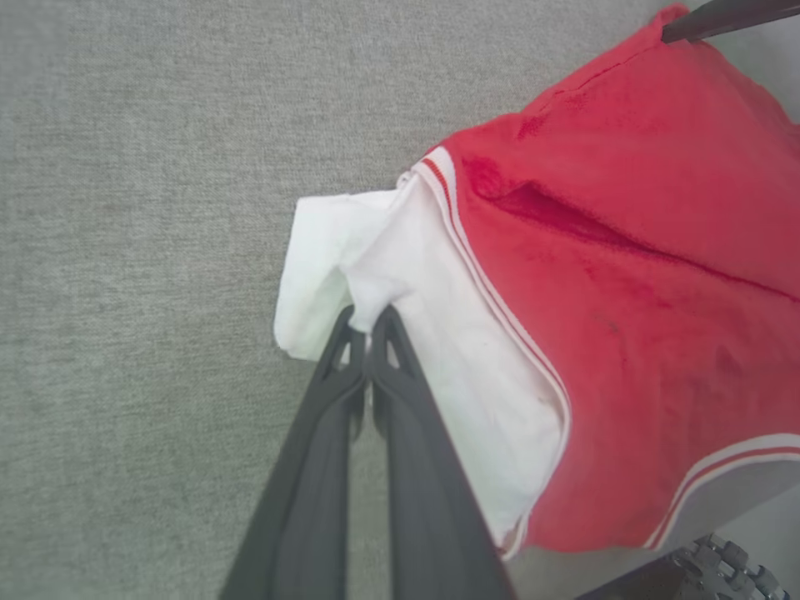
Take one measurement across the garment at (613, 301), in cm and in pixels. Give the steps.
True size: about 20.8 cm
Edge pixels: (514, 113), (708, 480)
Apparent size = sqrt((708 - 514)^2 + (480 - 113)^2) = 415 px
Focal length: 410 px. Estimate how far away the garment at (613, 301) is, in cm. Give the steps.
Depth = focal length * true size / apparent size = 410 * 20.8 / 415 = 20.5 cm
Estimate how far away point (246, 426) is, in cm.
13.8
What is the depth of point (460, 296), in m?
0.16
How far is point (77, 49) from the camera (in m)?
0.15
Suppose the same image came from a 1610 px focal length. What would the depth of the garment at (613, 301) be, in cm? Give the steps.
Depth = focal length * true size / apparent size = 1610 * 20.8 / 415 = 80.7 cm
